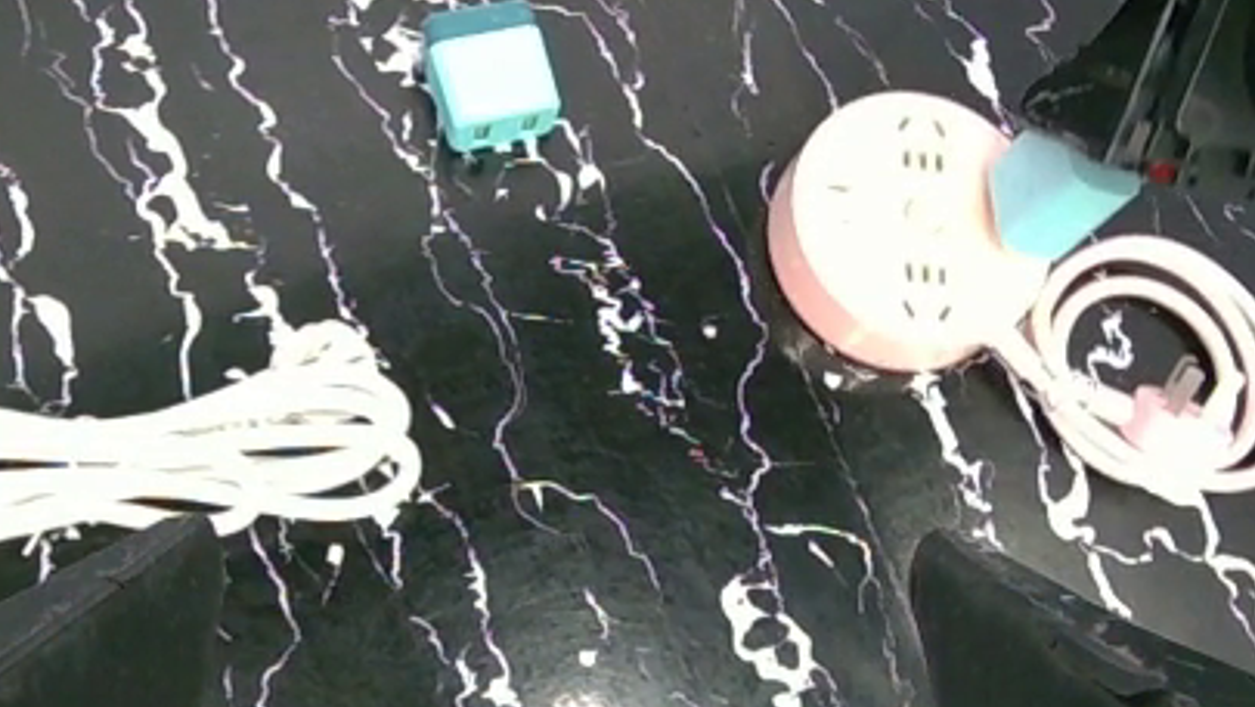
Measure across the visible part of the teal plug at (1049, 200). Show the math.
Real span ≈ 4.2 cm
Endpoints: (992, 174), (1102, 224)
Span in the image = √((1102 − 992)² + (224 − 174)²) = 121 px
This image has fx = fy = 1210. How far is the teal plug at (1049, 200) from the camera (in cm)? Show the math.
Distance = focal length × real span ÷ span in the image = 1210 × 4.2 ÷ 121 = 42.0 cm
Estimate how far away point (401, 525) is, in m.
0.405
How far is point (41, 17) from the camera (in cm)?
43.4
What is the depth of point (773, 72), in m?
0.478
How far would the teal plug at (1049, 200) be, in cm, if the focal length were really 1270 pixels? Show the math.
Distance = focal length × real span ÷ span in the image = 1270 × 4.2 ÷ 121 = 44.1 cm
